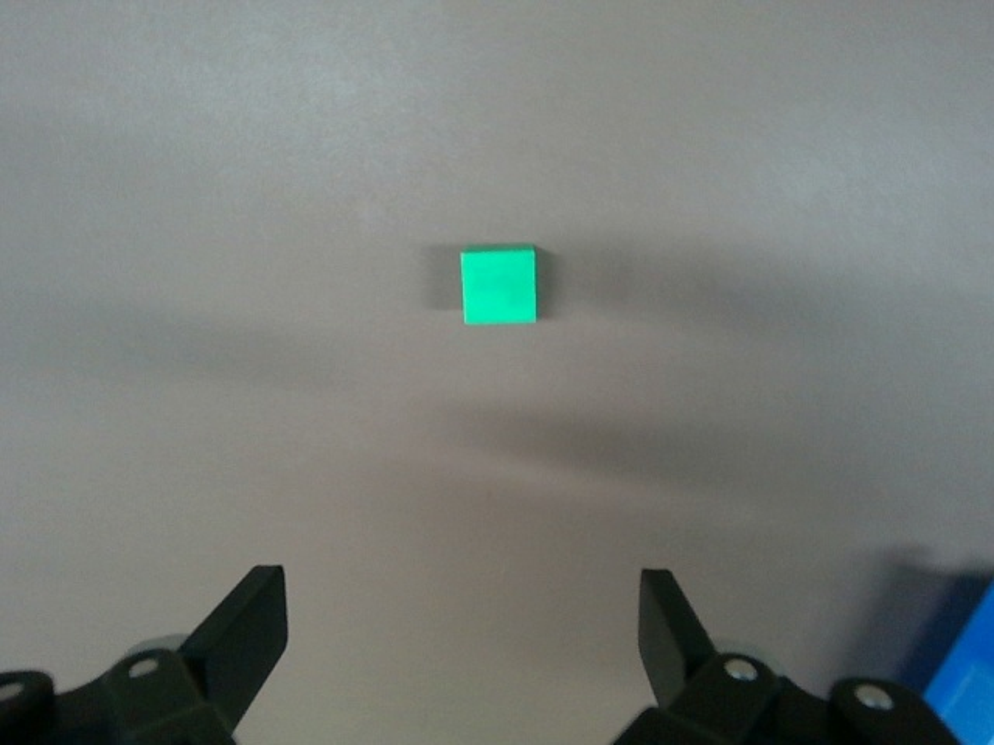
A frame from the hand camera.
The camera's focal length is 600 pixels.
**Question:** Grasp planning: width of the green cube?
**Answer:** approx. 1.4 inches

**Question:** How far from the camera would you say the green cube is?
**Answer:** approx. 11.1 inches

